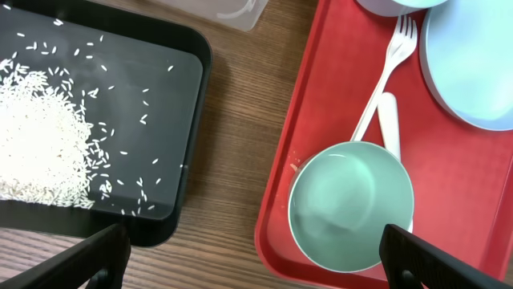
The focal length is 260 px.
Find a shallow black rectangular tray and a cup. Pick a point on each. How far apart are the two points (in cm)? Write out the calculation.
Shallow black rectangular tray: pixel (74, 221), depth ≈ 22.6 cm
Cup: pixel (351, 189), depth ≈ 27.5 cm
Difference in the image plane ≈ 26.1 cm
Depth difference = 27.5 - 22.6 = 4.9 cm
Straight-line distance = √(difference in the image plane² + depth difference²) = √(26.1² + 4.9²) = 26.6 cm
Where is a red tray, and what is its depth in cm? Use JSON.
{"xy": [457, 156], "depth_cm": 29.9}
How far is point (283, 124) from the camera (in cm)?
27.0
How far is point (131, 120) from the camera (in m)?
0.245
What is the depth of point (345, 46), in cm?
27.3
